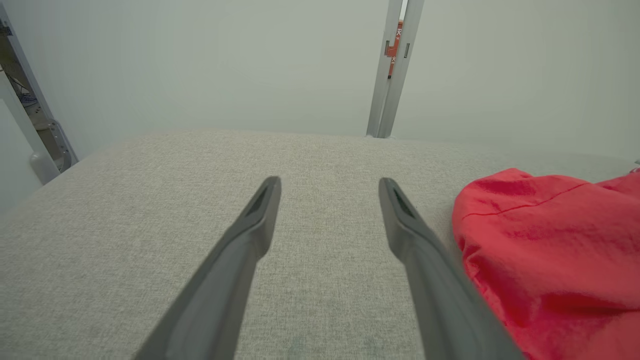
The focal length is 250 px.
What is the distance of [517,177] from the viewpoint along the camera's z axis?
0.22m

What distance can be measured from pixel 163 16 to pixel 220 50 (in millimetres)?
148

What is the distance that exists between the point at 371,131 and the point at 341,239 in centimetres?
56.9

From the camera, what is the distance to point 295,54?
2.067 ft

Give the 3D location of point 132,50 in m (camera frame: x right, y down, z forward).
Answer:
(-0.493, -0.320, 0.622)

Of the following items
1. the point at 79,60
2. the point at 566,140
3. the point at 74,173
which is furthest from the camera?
the point at 566,140

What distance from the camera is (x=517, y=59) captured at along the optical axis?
625 mm

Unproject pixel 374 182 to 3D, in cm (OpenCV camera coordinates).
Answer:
(6.9, 1.3, 30.7)

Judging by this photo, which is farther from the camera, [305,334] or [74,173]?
[74,173]

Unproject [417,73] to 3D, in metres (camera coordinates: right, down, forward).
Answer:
(0.263, -0.266, 0.652)

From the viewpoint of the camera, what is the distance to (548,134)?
0.74 m

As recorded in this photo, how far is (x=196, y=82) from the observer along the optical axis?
669 millimetres

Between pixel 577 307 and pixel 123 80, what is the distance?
949mm

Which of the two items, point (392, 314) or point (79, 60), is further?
point (79, 60)

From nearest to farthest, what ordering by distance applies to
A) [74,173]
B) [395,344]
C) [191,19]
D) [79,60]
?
[395,344] < [74,173] < [191,19] < [79,60]

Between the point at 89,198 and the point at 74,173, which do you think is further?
the point at 74,173

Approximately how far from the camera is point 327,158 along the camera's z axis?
35.0 cm

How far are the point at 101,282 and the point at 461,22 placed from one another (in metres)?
0.80

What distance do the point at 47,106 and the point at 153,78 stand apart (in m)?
0.38

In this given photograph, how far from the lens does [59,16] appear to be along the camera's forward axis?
57.0 centimetres

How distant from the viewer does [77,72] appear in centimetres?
64.9

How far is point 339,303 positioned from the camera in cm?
18.2

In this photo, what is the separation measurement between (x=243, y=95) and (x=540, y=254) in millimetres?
698
